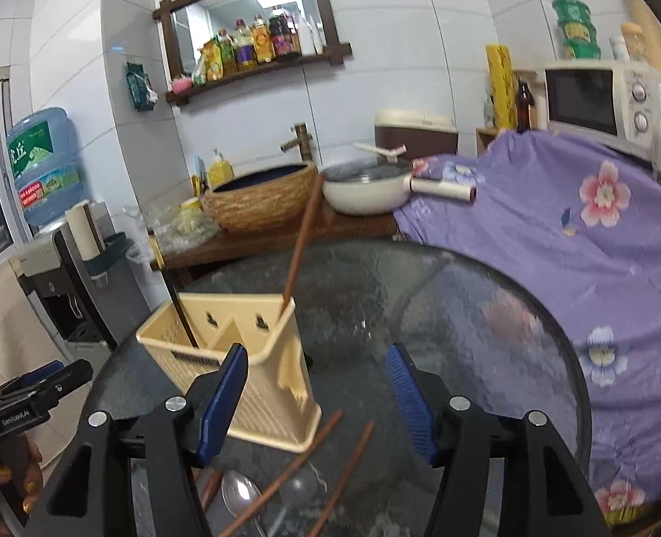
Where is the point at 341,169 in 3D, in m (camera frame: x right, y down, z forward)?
(0.035, -0.292, 0.814)

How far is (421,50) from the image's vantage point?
85.4 cm

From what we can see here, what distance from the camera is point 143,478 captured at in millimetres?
215

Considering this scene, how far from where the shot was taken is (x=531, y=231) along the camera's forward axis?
0.545 meters

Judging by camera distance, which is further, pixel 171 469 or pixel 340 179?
pixel 340 179

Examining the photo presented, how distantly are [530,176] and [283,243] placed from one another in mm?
752

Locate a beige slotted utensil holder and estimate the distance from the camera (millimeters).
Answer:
(274, 395), 200 millimeters

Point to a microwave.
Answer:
(595, 98)

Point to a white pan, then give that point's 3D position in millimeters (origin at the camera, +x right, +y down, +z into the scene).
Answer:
[362,189], at (84, -204, 721)

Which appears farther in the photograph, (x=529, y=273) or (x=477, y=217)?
(x=477, y=217)

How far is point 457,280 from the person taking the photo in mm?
473

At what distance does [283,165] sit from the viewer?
3.408ft

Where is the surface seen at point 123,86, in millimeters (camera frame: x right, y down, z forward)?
(-696, -632, 633)

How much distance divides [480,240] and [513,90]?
2.257ft

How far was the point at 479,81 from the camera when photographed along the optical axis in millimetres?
896

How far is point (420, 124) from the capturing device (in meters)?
0.819

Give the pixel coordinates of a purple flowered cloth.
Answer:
(570, 252)

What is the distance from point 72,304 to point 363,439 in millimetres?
987

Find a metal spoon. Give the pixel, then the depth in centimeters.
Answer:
(241, 488), 20.4 centimeters

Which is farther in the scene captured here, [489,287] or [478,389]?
[489,287]

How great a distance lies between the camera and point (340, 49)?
32.72 inches

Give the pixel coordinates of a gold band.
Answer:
[156, 251]

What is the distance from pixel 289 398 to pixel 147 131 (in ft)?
3.497
